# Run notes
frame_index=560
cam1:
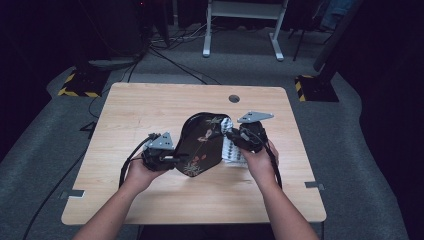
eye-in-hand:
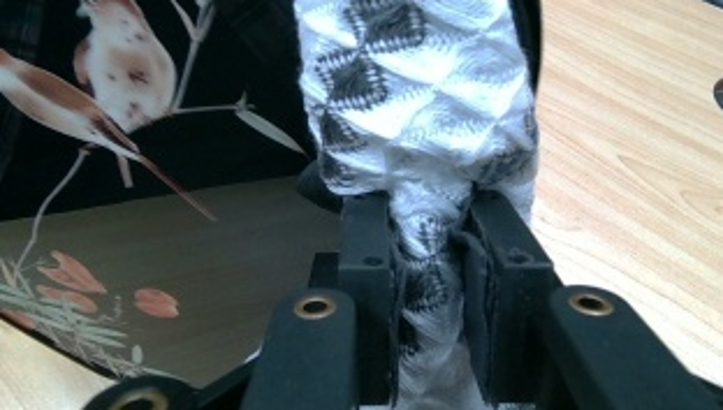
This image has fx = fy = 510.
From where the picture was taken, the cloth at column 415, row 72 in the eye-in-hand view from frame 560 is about 3.2 inches away.
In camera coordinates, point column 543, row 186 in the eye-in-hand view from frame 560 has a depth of 11.2 inches.
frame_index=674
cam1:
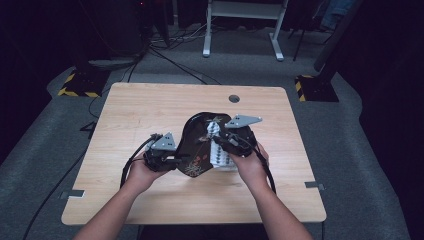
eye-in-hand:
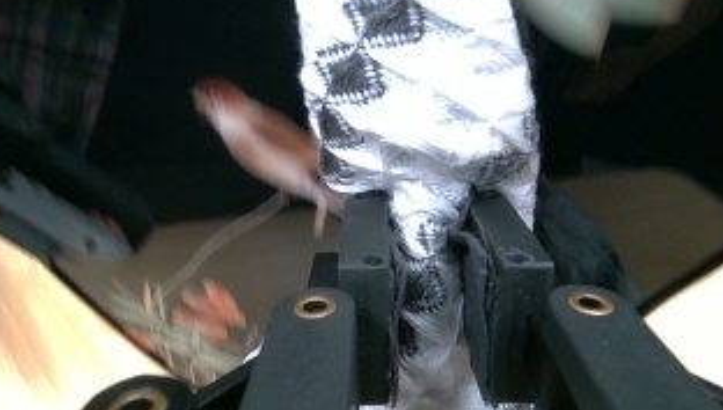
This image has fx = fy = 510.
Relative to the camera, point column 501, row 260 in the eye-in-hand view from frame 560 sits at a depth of 2.9 inches.
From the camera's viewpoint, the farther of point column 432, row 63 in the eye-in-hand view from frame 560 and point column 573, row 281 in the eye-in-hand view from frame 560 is point column 573, row 281 in the eye-in-hand view from frame 560.
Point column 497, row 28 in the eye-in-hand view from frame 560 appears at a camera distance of 3.1 inches.
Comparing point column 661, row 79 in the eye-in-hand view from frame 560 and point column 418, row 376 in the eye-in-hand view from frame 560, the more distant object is point column 661, row 79 in the eye-in-hand view from frame 560.
